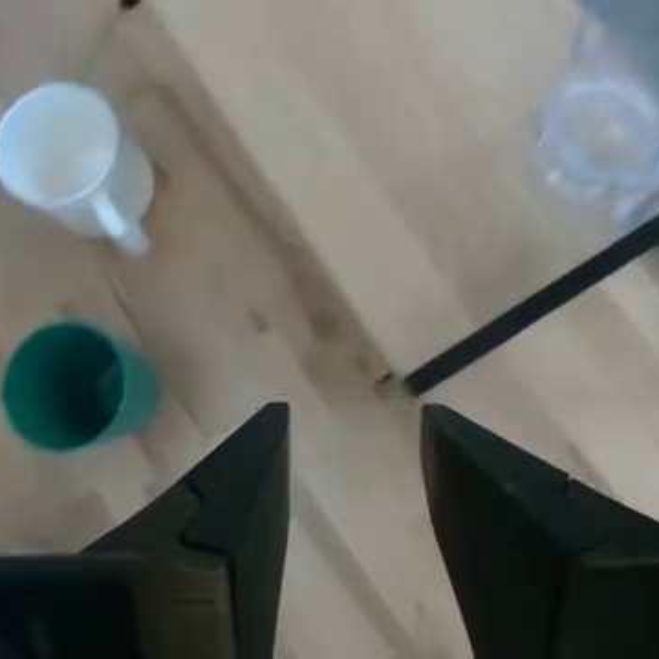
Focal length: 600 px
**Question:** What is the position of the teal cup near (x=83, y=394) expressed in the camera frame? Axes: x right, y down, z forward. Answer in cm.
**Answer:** [-16.6, 4.7, 42.7]

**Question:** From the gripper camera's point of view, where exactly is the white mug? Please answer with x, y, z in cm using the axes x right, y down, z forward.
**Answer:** [-17.7, -11.7, 43.6]

